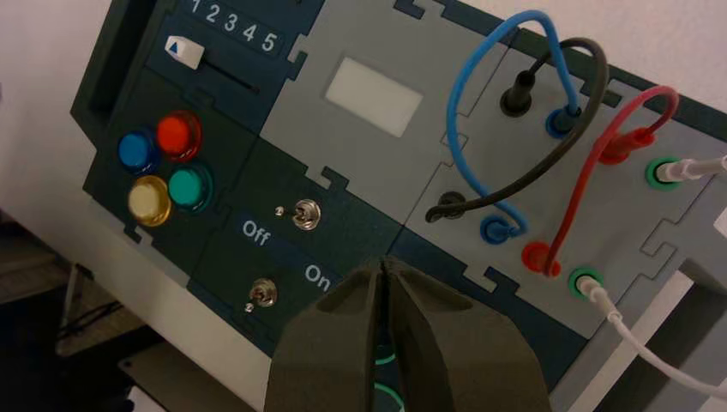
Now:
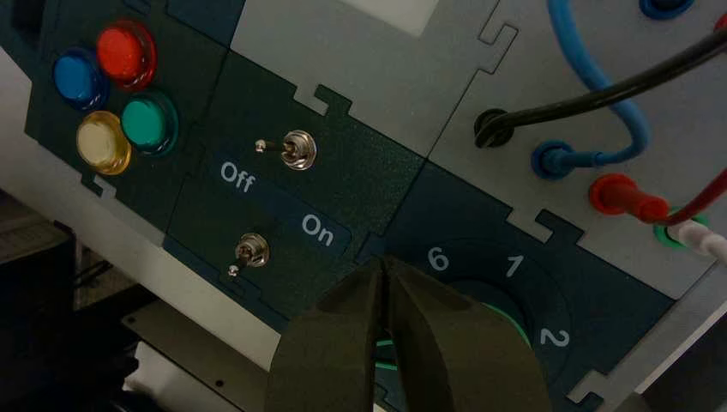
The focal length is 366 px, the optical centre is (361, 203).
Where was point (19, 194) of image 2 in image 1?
[48, 238]
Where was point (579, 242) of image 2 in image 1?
[517, 293]
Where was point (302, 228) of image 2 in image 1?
[305, 276]
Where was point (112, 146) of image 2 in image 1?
[156, 203]
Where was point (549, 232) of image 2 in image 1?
[494, 284]
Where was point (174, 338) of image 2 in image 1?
[167, 385]
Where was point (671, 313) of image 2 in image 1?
[586, 349]
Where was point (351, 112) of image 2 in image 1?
[348, 188]
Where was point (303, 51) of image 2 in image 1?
[314, 142]
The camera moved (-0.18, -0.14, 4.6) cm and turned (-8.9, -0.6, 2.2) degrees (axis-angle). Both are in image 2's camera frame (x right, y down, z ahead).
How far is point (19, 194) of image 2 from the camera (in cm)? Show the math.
Same point in image 1: (48, 238)
Lens distortion: small
Without the rotation = (48, 238) rotated by (8.9, 0.6, -2.2) degrees = (57, 193)
Disparity in x = 57 - 19 = 38 px
Pixels from centre = 57 - 361 = -304 px
Depth = (focal length * move right - pixels from centre * move ahead) / disparity = (366 * (-0.18) - (-304) * 4.6) / 38 = (-65.88 - (-1398.4)) / 38 = 1332.52 / 38 = 35.1 cm
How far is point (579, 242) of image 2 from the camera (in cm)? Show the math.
Same point in image 1: (517, 293)
Lens distortion: small
Without the rotation = (517, 293) rotated by (8.9, 0.6, -2.2) degrees = (520, 229)
Disparity in x = 520 - 579 = -59 px
Pixels from centre = 520 - 361 = 159 px
Depth = (focal length * move right - pixels from centre * move ahead) / disparity = (366 * (-0.18) - 159 * 4.6) / (-59) = (-65.88 - 731.4) / (-59) = -797.28 / (-59) = 13.5 cm
